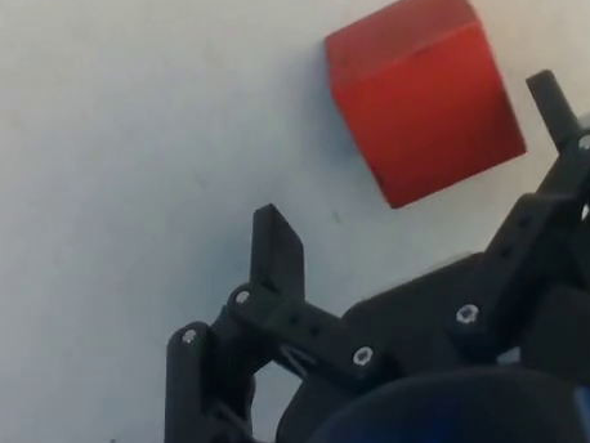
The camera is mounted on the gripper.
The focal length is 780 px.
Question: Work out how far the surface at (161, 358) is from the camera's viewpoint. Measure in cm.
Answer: 36

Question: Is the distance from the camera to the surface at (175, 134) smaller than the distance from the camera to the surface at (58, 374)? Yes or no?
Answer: Yes.

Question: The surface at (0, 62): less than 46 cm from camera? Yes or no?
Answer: Yes.

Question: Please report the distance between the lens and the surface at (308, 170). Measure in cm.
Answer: 31

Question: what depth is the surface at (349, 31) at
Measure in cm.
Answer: 28

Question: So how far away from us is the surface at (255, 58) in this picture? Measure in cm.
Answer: 29

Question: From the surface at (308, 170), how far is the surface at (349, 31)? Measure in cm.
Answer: 6

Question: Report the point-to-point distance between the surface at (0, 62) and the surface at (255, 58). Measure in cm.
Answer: 9

